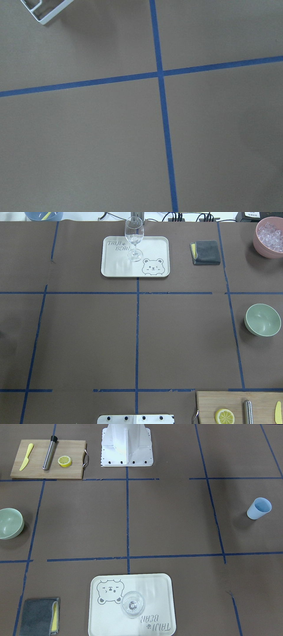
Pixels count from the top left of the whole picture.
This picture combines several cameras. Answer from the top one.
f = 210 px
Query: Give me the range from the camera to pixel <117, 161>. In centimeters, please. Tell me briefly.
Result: Pixel <117, 161> is at a depth of 36.0 centimeters.
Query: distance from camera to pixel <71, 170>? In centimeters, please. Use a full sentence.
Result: The estimated depth of pixel <71, 170> from the camera is 35.8 centimeters.
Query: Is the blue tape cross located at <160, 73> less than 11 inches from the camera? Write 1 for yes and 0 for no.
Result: 0
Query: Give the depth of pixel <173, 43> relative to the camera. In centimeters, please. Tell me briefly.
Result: Pixel <173, 43> lies at roughly 36.5 centimeters from the camera.
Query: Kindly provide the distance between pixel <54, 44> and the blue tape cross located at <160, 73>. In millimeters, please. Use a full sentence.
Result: As the crow flies, pixel <54, 44> to the blue tape cross located at <160, 73> is 194 millimeters.
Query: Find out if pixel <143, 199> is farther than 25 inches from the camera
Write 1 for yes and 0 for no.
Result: 0
